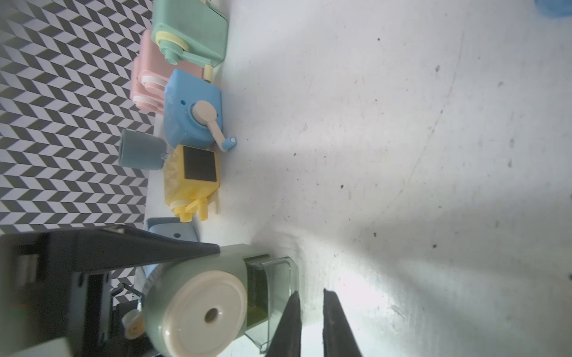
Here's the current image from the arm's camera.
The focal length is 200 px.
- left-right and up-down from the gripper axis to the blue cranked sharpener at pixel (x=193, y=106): Left: 4.9 inches; up: 2.3 inches
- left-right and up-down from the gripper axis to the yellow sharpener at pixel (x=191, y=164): Left: 4.9 inches; up: 0.1 inches
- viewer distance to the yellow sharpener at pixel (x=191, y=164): 9.1 inches
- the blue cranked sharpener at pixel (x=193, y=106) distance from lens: 9.3 inches
